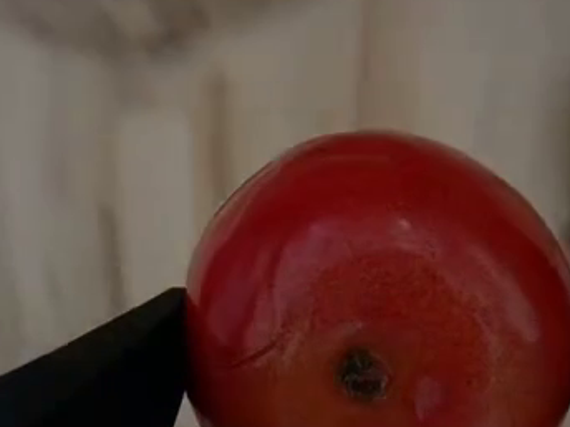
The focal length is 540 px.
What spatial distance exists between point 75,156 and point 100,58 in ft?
0.189

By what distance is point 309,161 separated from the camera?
0.103 m

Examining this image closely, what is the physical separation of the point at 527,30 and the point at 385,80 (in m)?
0.079

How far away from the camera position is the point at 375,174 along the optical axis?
0.097 m

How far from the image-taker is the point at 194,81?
303 millimetres

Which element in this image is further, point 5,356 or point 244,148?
point 5,356

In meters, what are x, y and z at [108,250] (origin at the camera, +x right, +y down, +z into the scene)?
(-0.105, 0.023, 0.334)

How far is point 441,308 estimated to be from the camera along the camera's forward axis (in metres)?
0.091

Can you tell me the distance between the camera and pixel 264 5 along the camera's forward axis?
0.286 metres

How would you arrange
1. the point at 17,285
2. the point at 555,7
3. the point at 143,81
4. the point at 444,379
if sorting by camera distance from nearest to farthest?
1. the point at 444,379
2. the point at 555,7
3. the point at 143,81
4. the point at 17,285

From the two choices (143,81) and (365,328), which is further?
(143,81)

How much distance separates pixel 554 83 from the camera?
0.916 feet

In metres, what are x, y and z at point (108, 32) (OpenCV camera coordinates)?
(-0.092, -0.095, 0.293)

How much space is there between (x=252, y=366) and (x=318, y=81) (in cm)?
22.3

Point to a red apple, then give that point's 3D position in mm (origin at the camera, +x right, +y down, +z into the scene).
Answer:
[381,320], at (17, 19, 92)

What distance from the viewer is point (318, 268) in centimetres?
9.3

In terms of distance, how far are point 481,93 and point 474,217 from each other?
21.6cm

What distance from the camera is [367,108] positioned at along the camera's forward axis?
0.296 metres
